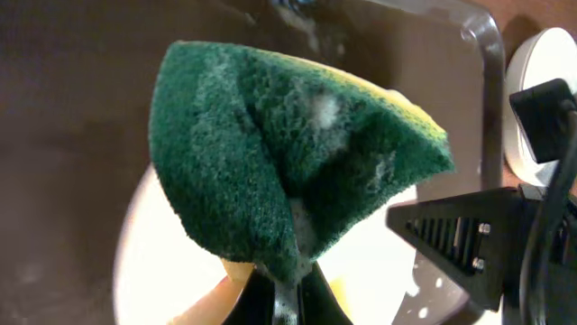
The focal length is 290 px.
In this image, the depth of the folded green-and-yellow foam sponge at (288, 153) is roughly 7.6 centimeters.
The actual distance between pixel (190, 144) and the folded green-and-yellow foam sponge at (288, 153) is close to 2.5 centimeters.
The actual distance between pixel (326, 14) and pixel (169, 266) is close to 17.3 centimeters.
Out of pixel (169, 266) and pixel (326, 14), closest to the camera is pixel (169, 266).
Pixel (224, 64) lies at roughly 7.7 centimeters from the camera.
The depth of pixel (313, 212) is 7.7 centimeters.
From pixel (313, 212) to pixel (331, 231) it is 0.7 centimeters.
Along the camera's viewing axis, pixel (190, 144) is 7.4 centimeters out.
